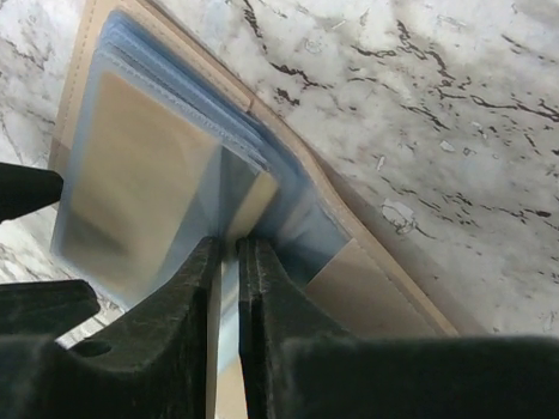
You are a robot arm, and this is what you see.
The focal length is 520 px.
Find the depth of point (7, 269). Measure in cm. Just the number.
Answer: 28.1
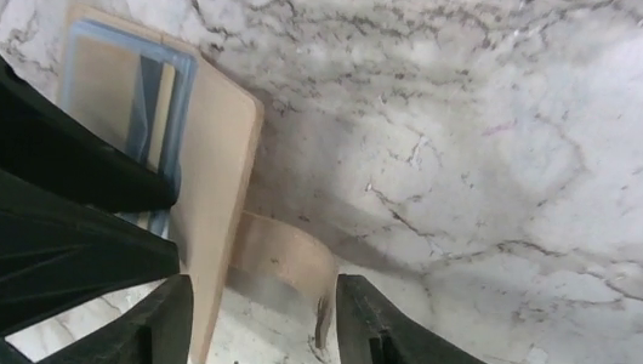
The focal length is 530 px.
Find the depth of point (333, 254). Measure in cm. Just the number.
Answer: 20.6
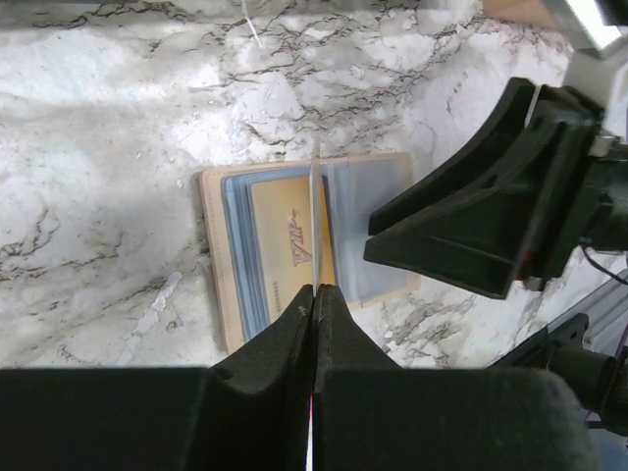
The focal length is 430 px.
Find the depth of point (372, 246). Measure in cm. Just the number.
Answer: 24.4
